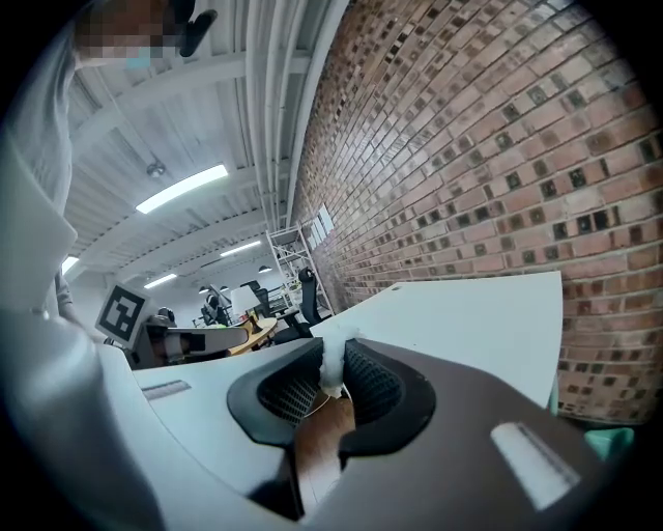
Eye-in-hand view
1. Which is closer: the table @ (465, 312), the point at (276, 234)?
The table @ (465, 312)
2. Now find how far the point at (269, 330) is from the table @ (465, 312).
3.7 ft
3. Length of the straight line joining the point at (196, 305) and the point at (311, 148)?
15.5 ft
